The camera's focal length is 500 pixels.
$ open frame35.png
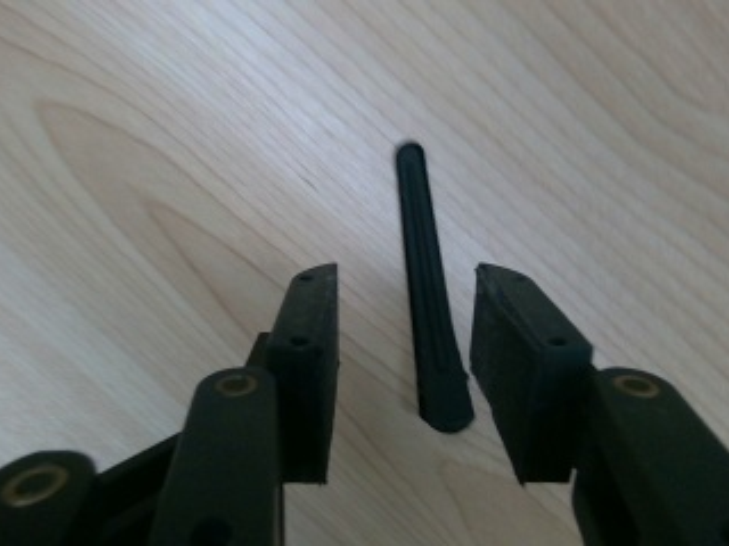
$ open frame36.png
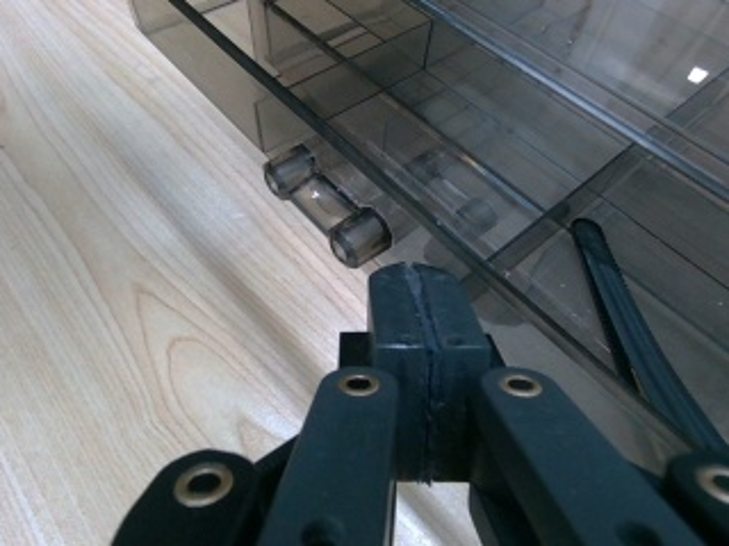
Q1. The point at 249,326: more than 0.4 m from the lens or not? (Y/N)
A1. N

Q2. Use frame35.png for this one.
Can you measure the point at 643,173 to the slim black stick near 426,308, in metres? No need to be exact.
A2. Roughly 0.08 m.

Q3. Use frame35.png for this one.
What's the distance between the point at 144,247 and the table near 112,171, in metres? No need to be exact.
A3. It's about 0.02 m.

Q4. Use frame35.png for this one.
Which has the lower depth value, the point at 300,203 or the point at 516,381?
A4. That would be the point at 516,381.

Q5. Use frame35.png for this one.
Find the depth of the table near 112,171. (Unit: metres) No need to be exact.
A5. It's roughly 0.13 m from the lens.

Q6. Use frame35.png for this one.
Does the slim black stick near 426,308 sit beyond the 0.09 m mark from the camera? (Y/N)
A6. Y

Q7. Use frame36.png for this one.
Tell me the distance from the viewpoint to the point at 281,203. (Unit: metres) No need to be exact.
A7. Somewhere near 0.23 m.

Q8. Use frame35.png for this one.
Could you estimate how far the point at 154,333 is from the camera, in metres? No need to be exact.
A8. Depth: 0.14 m.

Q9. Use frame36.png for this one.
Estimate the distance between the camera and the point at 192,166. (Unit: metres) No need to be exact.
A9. About 0.24 m.

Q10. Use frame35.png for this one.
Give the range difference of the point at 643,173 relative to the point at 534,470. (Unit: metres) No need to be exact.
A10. It's 0.07 m deeper.

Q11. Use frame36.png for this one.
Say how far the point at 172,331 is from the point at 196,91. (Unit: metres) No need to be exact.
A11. Estimated: 0.14 m.

